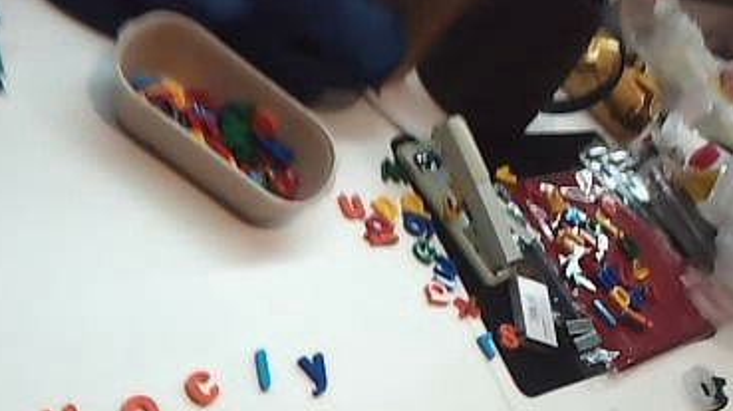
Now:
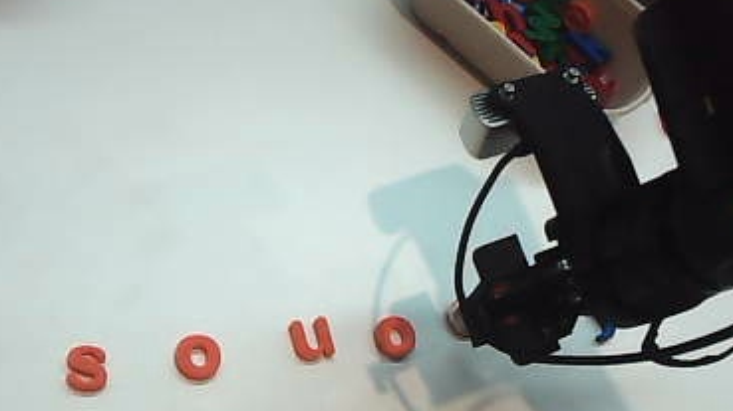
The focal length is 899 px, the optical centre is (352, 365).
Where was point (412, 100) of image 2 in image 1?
[127, 201]
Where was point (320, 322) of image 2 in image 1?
[69, 409]
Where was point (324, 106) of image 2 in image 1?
[47, 211]
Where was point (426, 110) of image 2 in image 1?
[141, 209]
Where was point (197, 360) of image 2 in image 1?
out of view
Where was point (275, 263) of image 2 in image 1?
[18, 359]
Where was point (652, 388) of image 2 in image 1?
out of view
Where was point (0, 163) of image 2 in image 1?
out of view
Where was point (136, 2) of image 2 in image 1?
out of view
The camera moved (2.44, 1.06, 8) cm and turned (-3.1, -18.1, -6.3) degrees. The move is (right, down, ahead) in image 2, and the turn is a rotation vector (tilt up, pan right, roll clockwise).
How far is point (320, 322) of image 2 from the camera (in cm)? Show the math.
Match in image 1: (69, 409)
Lens distortion: small
Without the rotation = (69, 409) rotated by (3.1, 18.1, 6.3) degrees = (361, 345)
Disparity in x = 361 - 320 = 41 px
Pixels from centre = 361 - 352 = 9 px
Depth = (focal length × move right - pixels from centre × move ahead) / disparity = (899 × 2.44 - 9 × 8) / 41 = (2193.56 - 72) / 41 = 2121.56 / 41 = 51.7 cm
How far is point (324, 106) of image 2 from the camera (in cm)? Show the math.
Match in image 1: (47, 211)
Lens distortion: small
Without the rotation = (47, 211) rotated by (3.1, 18.1, 6.3) degrees = (360, 153)
Disparity in y = 153 - 106 = 47 px
Pixels from centre = 153 - 365 = -212 px
Depth = (focal length × move down - pixels from centre × move ahead) / disparity = (899 × 1.06 - (-212) × 8) / 47 = (952.94 - (-1696)) / 47 = 2648.94 / 47 = 56.4 cm
